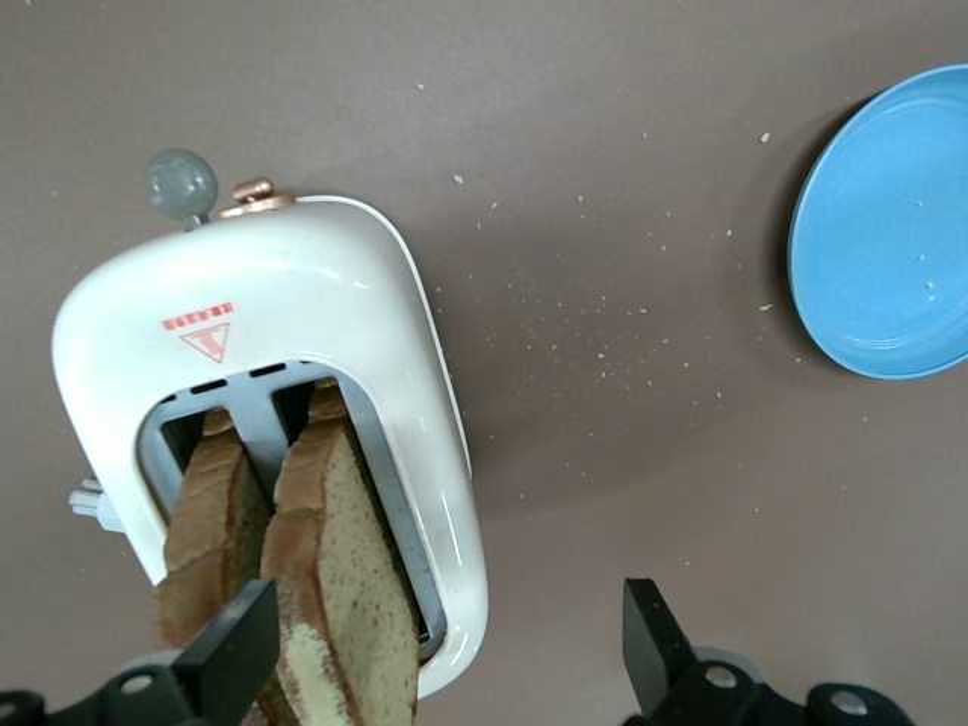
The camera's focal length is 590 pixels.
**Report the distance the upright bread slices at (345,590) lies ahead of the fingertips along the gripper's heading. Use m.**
about 0.019 m

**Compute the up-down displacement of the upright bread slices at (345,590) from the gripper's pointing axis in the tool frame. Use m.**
down 0.009 m

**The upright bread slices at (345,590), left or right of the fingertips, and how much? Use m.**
left 0.035 m

